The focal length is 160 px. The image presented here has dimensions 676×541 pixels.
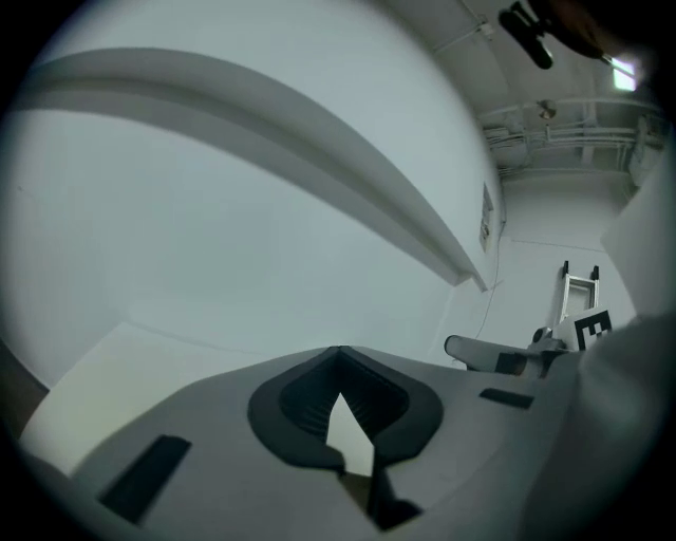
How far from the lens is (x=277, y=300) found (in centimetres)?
46.9

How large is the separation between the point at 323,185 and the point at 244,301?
1.449 ft

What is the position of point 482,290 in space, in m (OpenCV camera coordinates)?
(1.568, 0.213, 1.374)

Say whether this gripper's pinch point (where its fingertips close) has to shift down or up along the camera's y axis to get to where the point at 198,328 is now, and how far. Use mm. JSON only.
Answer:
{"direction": "down", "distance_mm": 112}

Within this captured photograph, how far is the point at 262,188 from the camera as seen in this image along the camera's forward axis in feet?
1.333

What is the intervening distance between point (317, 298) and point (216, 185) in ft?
1.521

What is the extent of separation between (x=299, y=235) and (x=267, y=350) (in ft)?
1.263

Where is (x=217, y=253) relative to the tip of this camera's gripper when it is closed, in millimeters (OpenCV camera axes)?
(-335, -101, 263)

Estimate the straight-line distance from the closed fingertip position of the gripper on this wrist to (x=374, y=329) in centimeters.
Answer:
64.8

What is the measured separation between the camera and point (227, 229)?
0.379 meters

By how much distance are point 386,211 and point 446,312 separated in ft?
3.366

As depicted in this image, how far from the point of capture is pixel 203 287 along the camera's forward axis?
362 mm

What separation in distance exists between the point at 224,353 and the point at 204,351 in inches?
2.36

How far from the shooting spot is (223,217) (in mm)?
369

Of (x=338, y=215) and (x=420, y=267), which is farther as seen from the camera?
(x=420, y=267)

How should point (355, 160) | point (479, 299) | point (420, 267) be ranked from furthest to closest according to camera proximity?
point (479, 299) > point (420, 267) > point (355, 160)

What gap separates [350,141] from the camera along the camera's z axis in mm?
376

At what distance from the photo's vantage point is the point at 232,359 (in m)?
0.397

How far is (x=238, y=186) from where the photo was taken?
1.223 feet

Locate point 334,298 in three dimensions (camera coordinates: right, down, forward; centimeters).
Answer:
(-1.1, 10.2, 57.0)

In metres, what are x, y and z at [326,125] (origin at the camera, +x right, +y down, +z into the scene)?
(-0.028, -0.391, 0.340)

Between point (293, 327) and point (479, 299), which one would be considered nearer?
point (293, 327)

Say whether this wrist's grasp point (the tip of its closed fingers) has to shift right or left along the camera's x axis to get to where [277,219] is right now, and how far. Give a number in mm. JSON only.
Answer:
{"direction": "left", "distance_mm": 185}

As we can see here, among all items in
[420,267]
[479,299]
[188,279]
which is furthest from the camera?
[479,299]

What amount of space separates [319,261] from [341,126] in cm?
40.2

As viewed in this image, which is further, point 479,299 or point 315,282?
point 479,299

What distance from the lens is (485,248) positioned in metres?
1.130
